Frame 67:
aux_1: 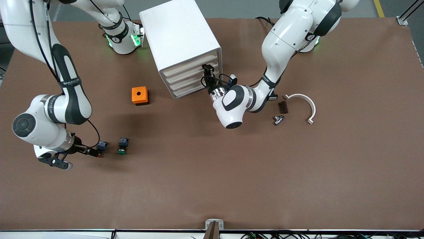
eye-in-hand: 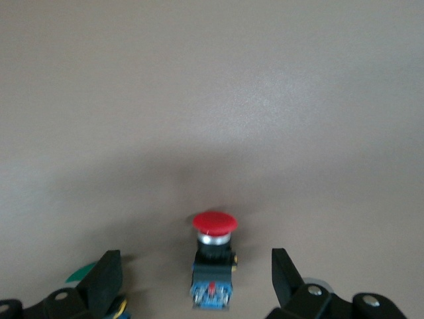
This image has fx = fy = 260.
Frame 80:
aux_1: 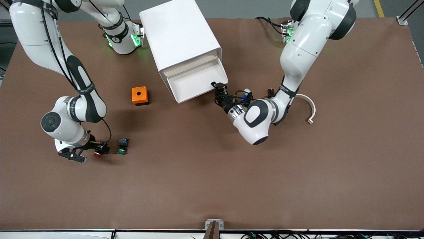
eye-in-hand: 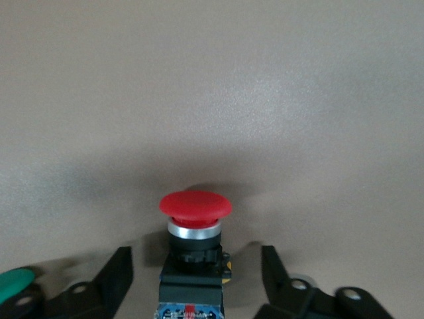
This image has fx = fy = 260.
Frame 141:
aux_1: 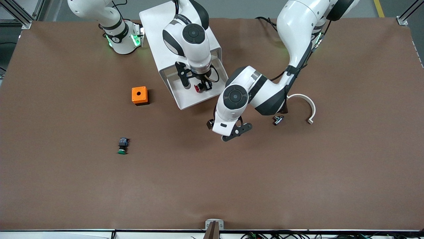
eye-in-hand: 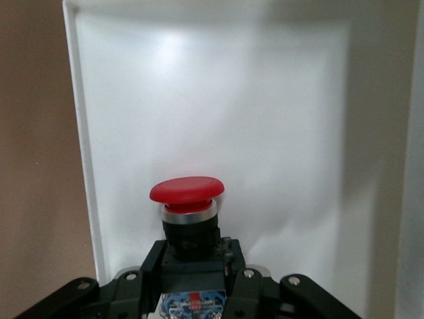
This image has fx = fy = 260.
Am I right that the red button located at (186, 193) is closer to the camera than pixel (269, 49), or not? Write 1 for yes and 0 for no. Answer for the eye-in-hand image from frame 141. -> 1
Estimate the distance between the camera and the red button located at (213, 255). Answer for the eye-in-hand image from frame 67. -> 22.9 centimeters
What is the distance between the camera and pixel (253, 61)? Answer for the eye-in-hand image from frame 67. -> 23.4 centimeters
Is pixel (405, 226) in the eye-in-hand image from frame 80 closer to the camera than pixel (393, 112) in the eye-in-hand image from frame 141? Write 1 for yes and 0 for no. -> 1
